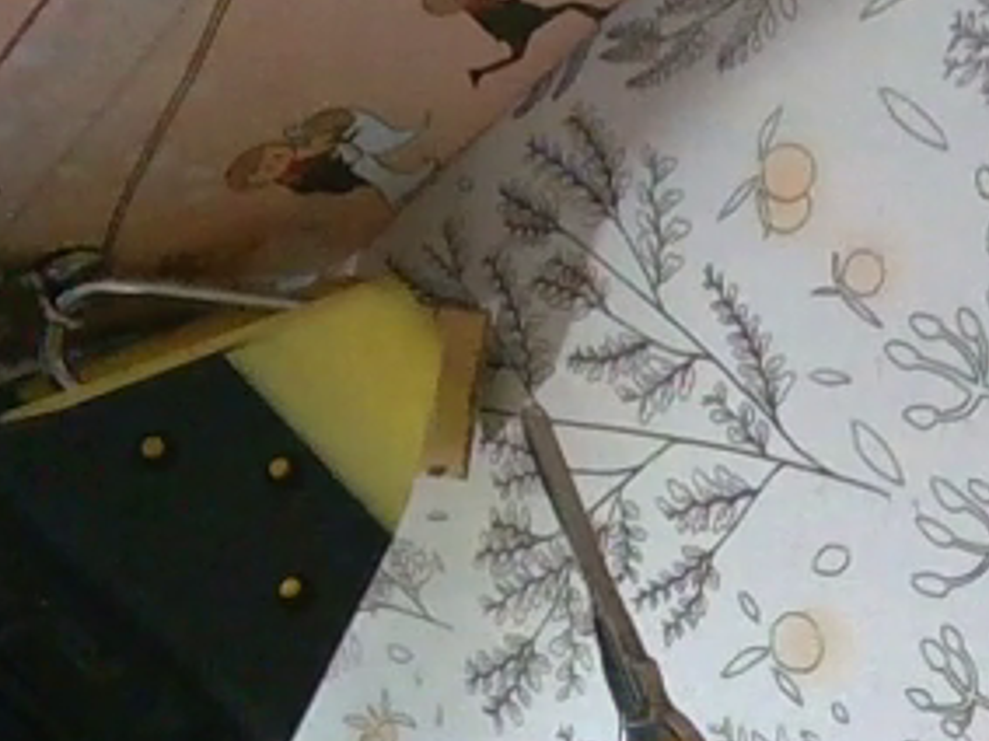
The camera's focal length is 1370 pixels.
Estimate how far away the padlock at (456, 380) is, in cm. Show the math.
True size ≈ 3.0 cm
Opposite edges: (450, 473), (462, 305)
Size in pixels = √((462 − 450)² + (473 − 305)²) = 168 px
Distance = focal length × true size / size in pixels = 1370 × 3.0 / 168 = 24.5 cm
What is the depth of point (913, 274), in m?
0.193
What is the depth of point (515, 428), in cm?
23.7
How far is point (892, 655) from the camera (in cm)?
19.2
